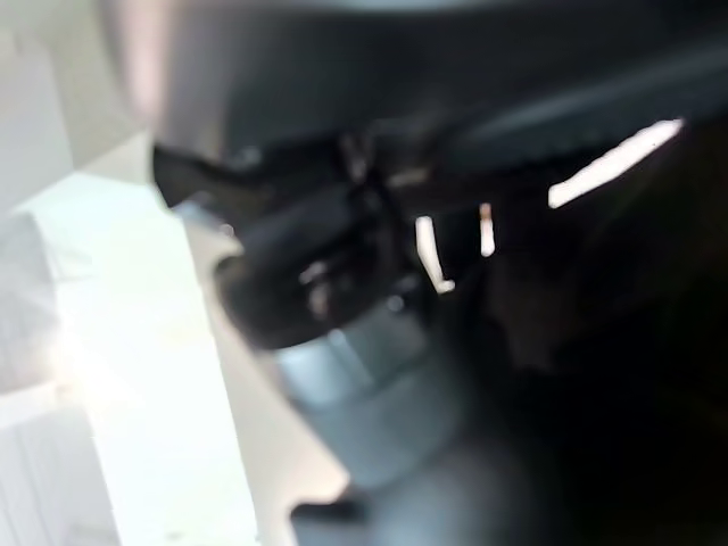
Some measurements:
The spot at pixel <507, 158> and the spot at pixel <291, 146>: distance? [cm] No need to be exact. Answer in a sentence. The estimated distance from the spot at pixel <291, 146> to the spot at pixel <507, 158> is 4 cm.
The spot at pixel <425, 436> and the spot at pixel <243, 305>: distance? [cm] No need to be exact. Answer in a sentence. The estimated distance from the spot at pixel <243, 305> to the spot at pixel <425, 436> is 5 cm.
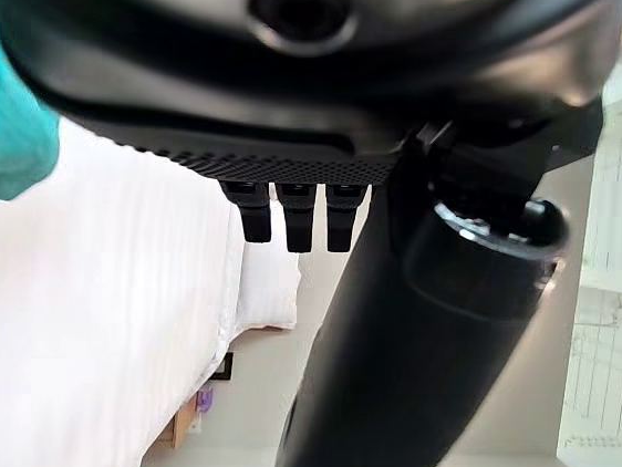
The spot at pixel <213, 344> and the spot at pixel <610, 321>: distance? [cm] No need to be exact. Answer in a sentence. The estimated distance from the spot at pixel <610, 321> to the spot at pixel <213, 344> is 201 cm.
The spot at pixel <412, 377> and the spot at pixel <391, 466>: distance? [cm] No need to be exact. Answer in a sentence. The estimated distance from the spot at pixel <391, 466> to the spot at pixel <412, 377> is 3 cm.
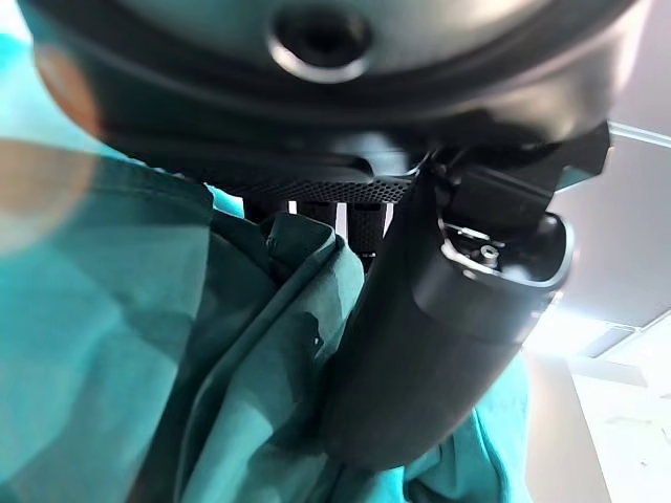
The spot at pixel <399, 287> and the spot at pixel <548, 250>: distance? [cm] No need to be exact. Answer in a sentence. The estimated distance from the spot at pixel <548, 250> to the spot at pixel <399, 287> is 3 cm.
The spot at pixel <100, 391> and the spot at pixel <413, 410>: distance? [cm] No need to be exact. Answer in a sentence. The estimated distance from the spot at pixel <413, 410> to the spot at pixel <100, 391> is 7 cm.
